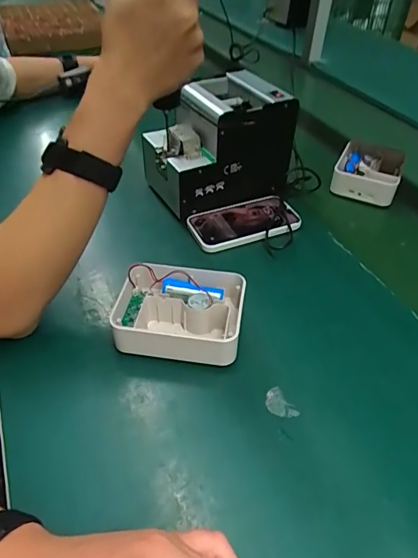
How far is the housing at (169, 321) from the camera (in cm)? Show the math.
Edge pixels: (112, 309), (241, 325)
Real span: about 13.6 cm
Span in pixels = sqrt((241 - 112)^2 + (325 - 309)^2) = 130 px
Focal length: about 430 px
Depth = focal length * real span / span in pixels = 430 * 13.6 / 130 = 45.0 cm
